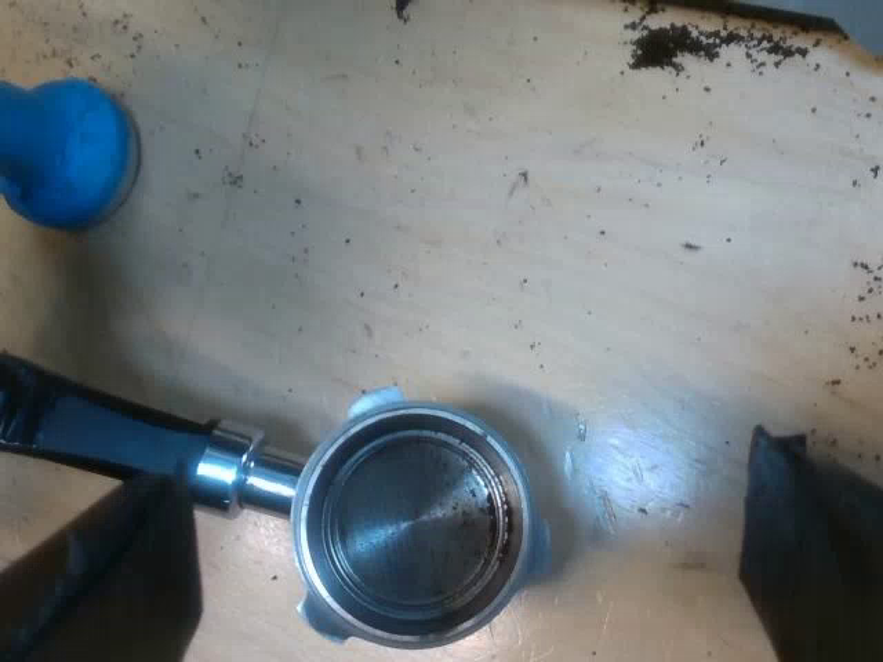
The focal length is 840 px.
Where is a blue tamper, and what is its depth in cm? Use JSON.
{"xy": [62, 149], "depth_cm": 27.5}
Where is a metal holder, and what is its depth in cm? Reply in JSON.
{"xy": [411, 541], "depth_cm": 23.9}
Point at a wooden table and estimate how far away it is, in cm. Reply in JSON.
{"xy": [455, 235], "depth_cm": 25.4}
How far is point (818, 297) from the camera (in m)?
0.222
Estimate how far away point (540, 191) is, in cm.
24.8
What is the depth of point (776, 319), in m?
0.225
